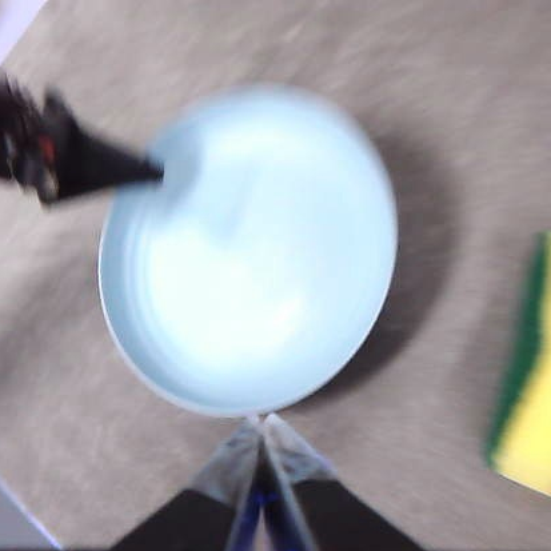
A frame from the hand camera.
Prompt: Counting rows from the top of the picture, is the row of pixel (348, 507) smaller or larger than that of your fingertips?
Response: Larger

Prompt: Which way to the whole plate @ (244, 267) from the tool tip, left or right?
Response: Left

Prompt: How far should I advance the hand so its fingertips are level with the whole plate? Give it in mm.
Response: 269 millimeters

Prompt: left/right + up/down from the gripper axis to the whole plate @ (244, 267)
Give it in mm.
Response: Left by 11 millimeters, down by 40 millimeters

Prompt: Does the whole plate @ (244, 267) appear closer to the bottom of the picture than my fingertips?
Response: No

